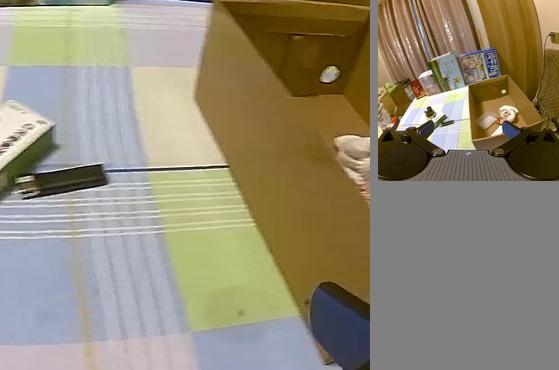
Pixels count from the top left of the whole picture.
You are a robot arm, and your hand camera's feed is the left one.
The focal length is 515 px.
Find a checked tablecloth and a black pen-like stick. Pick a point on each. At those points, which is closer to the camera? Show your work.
Checked tablecloth: pixel (89, 276), depth ≈ 38.6 cm
Black pen-like stick: pixel (65, 179), depth ≈ 45.0 cm
Depths: 38.6 < 45.0
Closer to the camera: checked tablecloth
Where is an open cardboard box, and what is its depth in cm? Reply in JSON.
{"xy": [296, 152], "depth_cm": 36.6}
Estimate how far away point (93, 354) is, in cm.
33.6
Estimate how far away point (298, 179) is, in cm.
36.8
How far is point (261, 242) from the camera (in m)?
0.433
